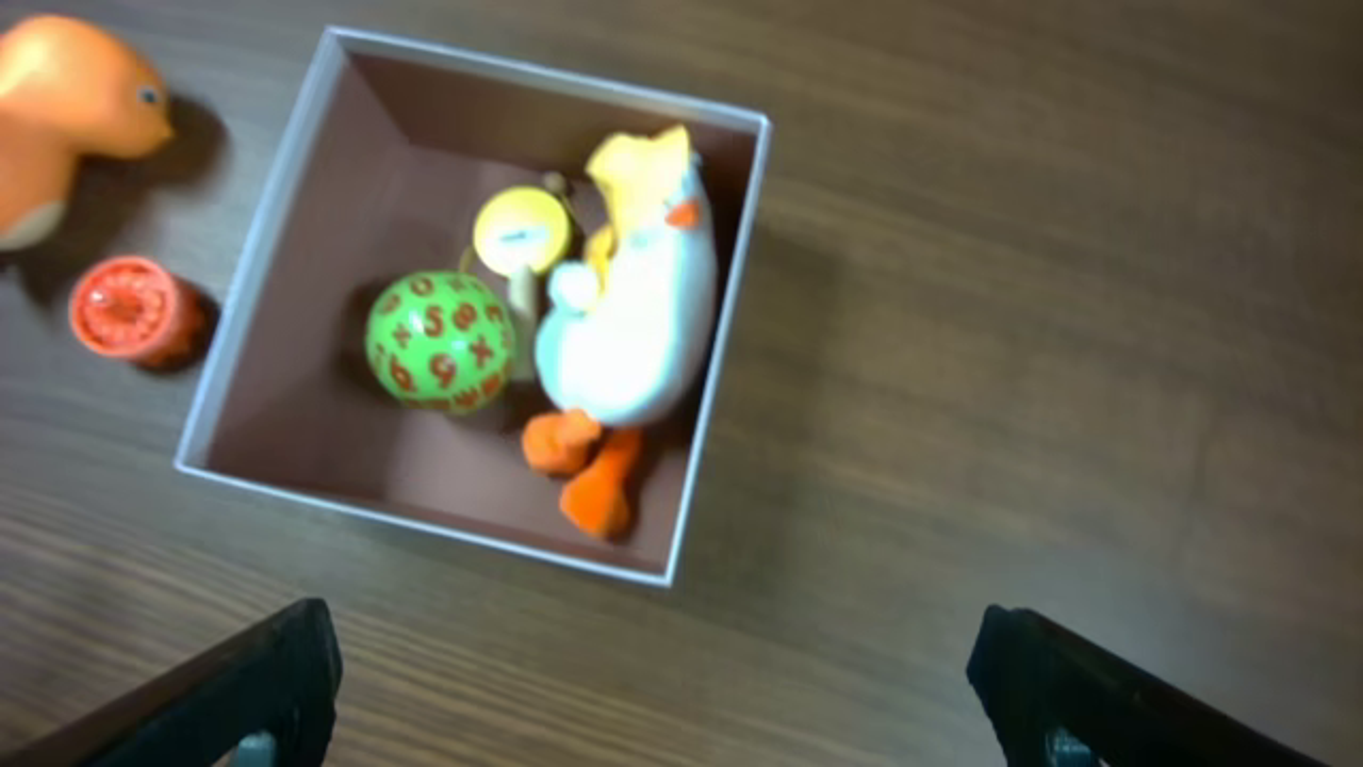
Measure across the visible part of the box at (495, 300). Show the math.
Real size ~ 21.2 cm
Edges: (245, 243), (722, 352)
Size in the image = sqrt((722 - 245)**2 + (352 - 243)**2) = 489 px
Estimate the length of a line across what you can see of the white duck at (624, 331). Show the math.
Real size ~ 18.3 cm
Edges: (576, 523), (675, 129)
Size in the image = sqrt((675 - 576)**2 + (523 - 129)**2) = 406 px
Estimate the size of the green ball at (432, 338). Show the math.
Real size ~ 6.3 cm
Edges: (366, 328), (514, 351)
Size in the image = sqrt((514 - 366)**2 + (351 - 328)**2) = 150 px
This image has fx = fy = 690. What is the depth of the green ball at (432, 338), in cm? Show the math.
Distance = focal length * real size / size in the image = 690 * 6.3 / 150 = 29.0 cm
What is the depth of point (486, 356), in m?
0.30
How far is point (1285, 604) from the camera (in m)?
0.34
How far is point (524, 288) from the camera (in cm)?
35.4
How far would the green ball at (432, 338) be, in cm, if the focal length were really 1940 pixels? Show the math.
Distance = focal length * real size / size in the image = 1940 * 6.3 / 150 = 81.5 cm
